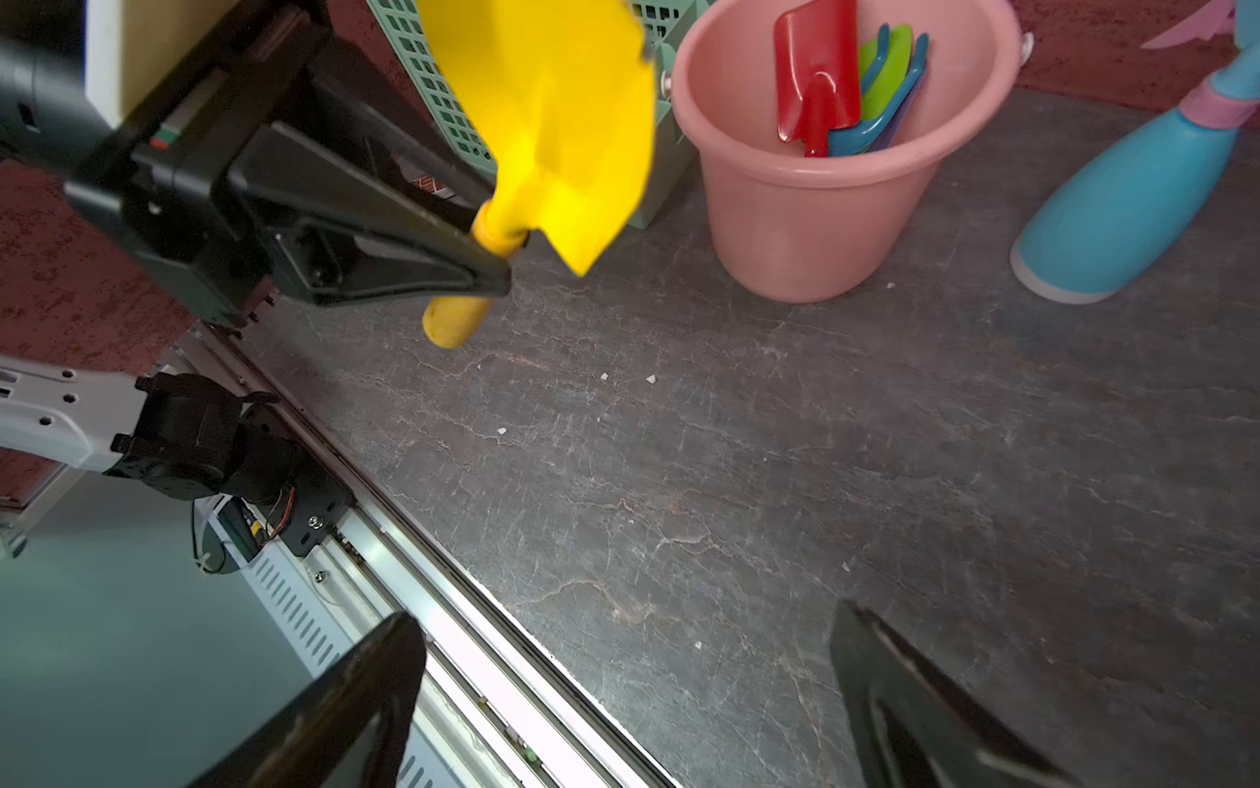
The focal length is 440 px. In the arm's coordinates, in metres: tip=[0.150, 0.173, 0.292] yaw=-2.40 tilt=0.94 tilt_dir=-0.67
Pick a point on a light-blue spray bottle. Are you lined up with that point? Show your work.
Light-blue spray bottle: pixel (1117, 215)
Going straight down, the gripper lands at: (702, 628)
Gap right in the picture ≈ 0.316 m
Gap up in the picture ≈ 0.247 m
Picture right, in the arm's axes = (cos(yaw), sin(yaw)) = (cos(-2.40), sin(-2.40)) = (-0.737, -0.675)
Picture up, in the arm's axes = (-sin(yaw), cos(yaw)) = (0.675, -0.737)
Move = gap right · picture right + gap up · picture up = 0.316 · (-0.737, -0.675) + 0.247 · (0.675, -0.737) = (-0.066, -0.395) m
New position = tip + move = (0.150, 0.173) + (-0.066, -0.395) = (0.084, -0.222) m
Length of the move = √((-0.066)² + (-0.395)²) = 0.400 m
Lined up (within 0.02 m)? 0.400 ≥ 0.02, so no
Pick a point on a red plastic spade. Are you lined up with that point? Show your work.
Red plastic spade: pixel (816, 31)
Going straight down, the gripper lands at: (702, 628)
Gap right in the picture ≈ 0.130 m
Gap up in the picture ≈ 0.403 m
Picture right, in the arm's axes = (cos(yaw), sin(yaw)) = (cos(-2.40), sin(-2.40)) = (-0.737, -0.675)
Picture up, in the arm's axes = (-sin(yaw), cos(yaw)) = (0.675, -0.737)
Move = gap right · picture right + gap up · picture up = 0.130 · (-0.737, -0.675) + 0.403 · (0.675, -0.737) = (0.176, -0.385) m
New position = tip + move = (0.150, 0.173) + (0.176, -0.385) = (0.326, -0.212) m
Length of the move = √(0.176² + (-0.385)²) = 0.423 m
Lined up (within 0.02 m)? 0.423 ≥ 0.02, so no
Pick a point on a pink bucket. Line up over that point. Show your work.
Pink bucket: pixel (807, 220)
Going straight down, the gripper lands at: (702, 628)
Gap right in the picture ≈ 0.099 m
Gap up in the picture ≈ 0.243 m
Picture right, in the arm's axes = (cos(yaw), sin(yaw)) = (cos(-2.40), sin(-2.40)) = (-0.737, -0.675)
Picture up, in the arm's axes = (-sin(yaw), cos(yaw)) = (0.675, -0.737)
Move = gap right · picture right + gap up · picture up = 0.099 · (-0.737, -0.675) + 0.243 · (0.675, -0.737) = (0.091, -0.246) m
New position = tip + move = (0.150, 0.173) + (0.091, -0.246) = (0.241, -0.073) m
Length of the move = √(0.091² + (-0.246)²) = 0.262 m
Lined up before the move (within 0.02 m)? 0.262 ≥ 0.02, so no
